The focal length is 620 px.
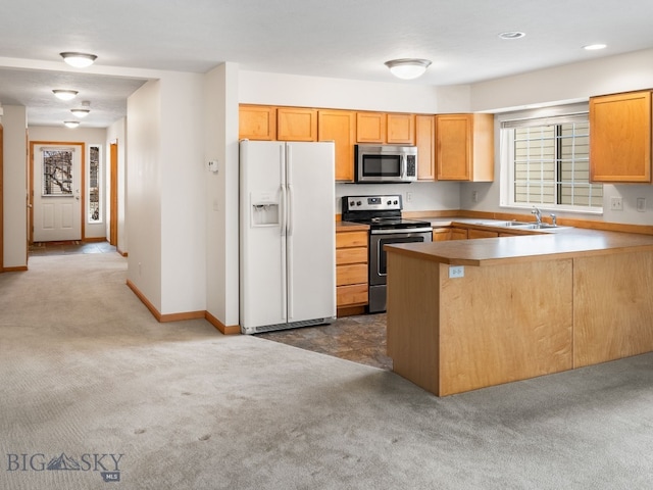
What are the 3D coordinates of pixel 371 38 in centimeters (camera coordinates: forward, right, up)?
(423, 31, 142)

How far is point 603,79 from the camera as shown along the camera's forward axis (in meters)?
5.00

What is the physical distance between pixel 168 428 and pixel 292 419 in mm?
640

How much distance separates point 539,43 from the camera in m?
4.42

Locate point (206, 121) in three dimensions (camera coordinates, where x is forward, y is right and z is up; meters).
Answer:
(5.57, -1.08, 1.11)

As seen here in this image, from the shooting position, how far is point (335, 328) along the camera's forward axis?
5414 millimetres

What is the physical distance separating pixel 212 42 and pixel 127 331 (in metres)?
2.53

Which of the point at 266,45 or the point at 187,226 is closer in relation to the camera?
the point at 266,45

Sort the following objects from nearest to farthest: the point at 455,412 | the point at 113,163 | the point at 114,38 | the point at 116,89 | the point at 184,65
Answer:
the point at 455,412, the point at 114,38, the point at 184,65, the point at 116,89, the point at 113,163

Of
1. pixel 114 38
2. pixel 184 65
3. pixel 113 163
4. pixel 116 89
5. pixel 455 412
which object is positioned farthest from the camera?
pixel 113 163

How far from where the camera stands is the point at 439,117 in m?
6.45

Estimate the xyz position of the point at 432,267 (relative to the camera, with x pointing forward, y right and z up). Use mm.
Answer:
(3627, 621, -135)

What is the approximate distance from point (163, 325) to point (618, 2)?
13.9ft

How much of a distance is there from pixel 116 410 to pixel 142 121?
3669mm

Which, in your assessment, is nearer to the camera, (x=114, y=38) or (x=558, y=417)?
(x=558, y=417)

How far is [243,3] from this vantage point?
339 cm

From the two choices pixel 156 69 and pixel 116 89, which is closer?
pixel 156 69

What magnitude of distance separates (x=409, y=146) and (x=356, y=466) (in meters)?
4.18

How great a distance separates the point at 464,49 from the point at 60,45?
2.94m

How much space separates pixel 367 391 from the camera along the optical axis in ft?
12.2

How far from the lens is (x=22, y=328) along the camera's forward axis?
17.6 ft

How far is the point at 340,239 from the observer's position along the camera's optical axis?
226 inches

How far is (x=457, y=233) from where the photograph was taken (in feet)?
20.6
